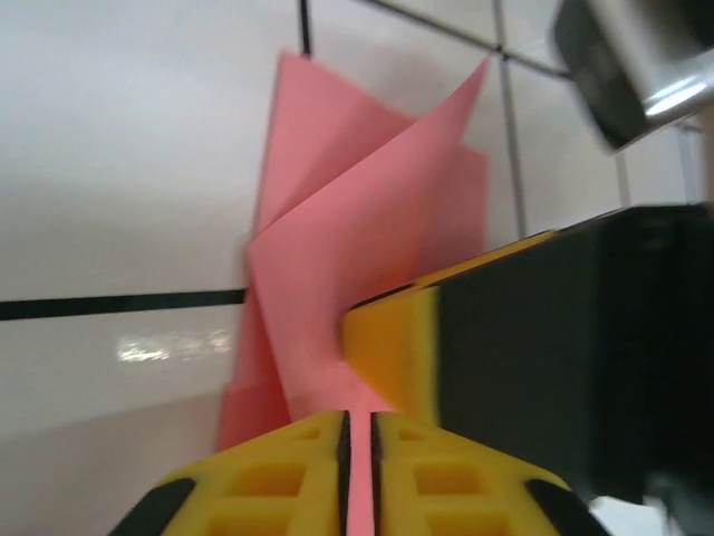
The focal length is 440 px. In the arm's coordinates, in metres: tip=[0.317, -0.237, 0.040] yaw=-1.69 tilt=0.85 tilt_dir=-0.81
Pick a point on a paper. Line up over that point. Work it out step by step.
Paper: pixel (373, 195)
Spot straight below the gripper: (290, 411)
Gap right in the image ≈ 0.026 m
Gap up in the image ≈ 0.066 m
Image right, in the arm's axes = (cos(yaw), sin(yaw)) = (cos(-1.69), sin(-1.69)) = (-0.119, -0.993)
Image up, in the arm's axes = (-sin(yaw), cos(yaw)) = (0.993, -0.119)
Move = gap right · image right + gap up · image up = 0.026 · (-0.119, -0.993) + 0.066 · (0.993, -0.119) = (0.062, -0.034) m
New position = tip + move = (0.317, -0.237) + (0.062, -0.034) = (0.379, -0.271) m
Length of the move = √(0.062² + (-0.034)²) = 0.071 m
Lined up already (within 0.02 m)? 0.071 ≥ 0.02, so no
